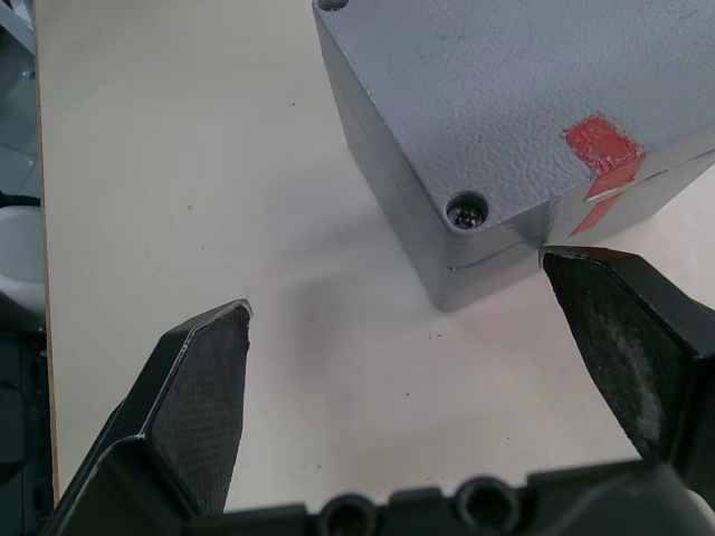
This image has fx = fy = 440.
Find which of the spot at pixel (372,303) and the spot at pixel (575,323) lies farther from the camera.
the spot at pixel (372,303)
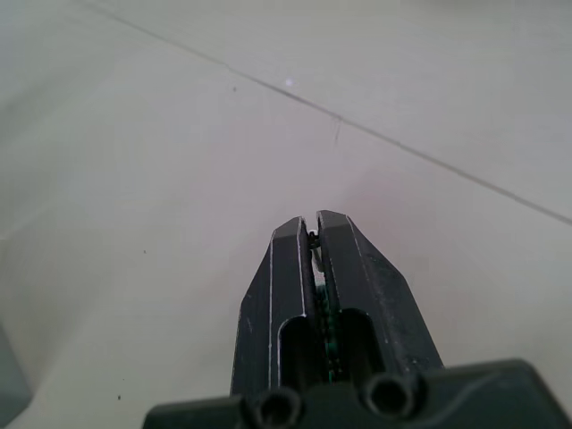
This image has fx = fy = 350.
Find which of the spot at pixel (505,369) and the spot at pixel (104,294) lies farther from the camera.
the spot at pixel (104,294)
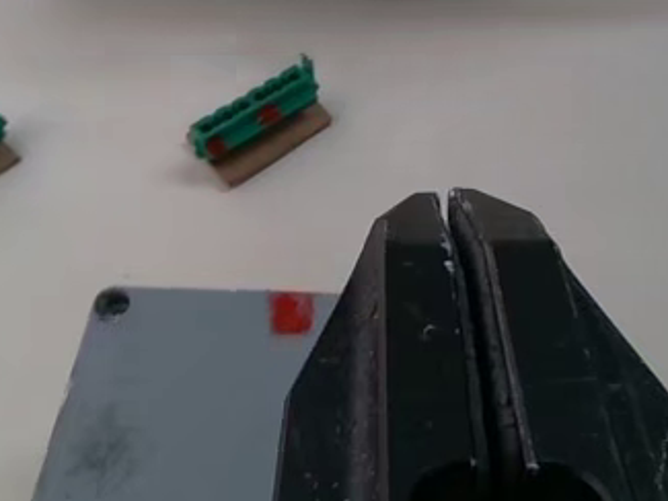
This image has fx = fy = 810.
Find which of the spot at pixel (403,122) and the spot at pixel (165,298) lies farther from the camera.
the spot at pixel (403,122)
